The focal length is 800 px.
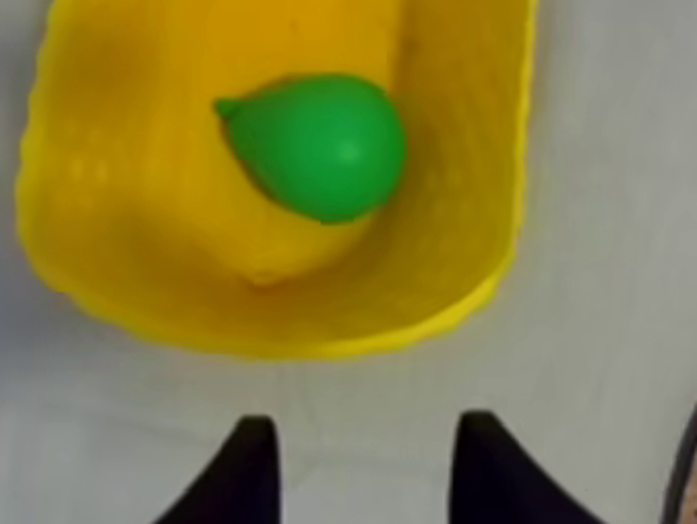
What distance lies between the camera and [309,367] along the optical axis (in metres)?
0.404

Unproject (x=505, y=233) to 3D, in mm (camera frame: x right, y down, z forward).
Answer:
(59, -11, 296)

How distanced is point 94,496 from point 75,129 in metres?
0.191

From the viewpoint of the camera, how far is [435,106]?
381mm

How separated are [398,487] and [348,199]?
0.151 metres

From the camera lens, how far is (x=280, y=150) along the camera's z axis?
35.8 centimetres

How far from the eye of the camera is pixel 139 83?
37.8 cm

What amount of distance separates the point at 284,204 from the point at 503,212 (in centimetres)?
11.8

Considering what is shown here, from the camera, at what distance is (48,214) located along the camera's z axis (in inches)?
11.77

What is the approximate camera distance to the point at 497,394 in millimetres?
409

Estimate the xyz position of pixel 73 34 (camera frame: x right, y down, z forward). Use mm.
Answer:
(-111, -93, 302)

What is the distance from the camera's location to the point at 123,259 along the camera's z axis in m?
0.332

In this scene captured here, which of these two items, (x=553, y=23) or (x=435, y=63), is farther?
(x=553, y=23)

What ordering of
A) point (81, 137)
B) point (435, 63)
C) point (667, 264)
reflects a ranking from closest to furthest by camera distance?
point (81, 137) < point (435, 63) < point (667, 264)

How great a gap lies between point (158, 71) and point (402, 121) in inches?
4.97

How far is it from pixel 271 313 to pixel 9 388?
15.5 centimetres

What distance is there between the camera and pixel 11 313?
393 millimetres

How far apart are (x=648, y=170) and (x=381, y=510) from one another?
0.767 ft

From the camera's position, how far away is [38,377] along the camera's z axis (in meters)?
0.392

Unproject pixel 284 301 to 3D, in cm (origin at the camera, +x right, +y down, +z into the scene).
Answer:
(-3.0, 1.8, 37.3)

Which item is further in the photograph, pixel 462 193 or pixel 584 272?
pixel 584 272

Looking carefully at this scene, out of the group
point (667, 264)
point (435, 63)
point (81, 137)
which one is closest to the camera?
point (81, 137)

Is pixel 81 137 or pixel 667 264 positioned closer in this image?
pixel 81 137
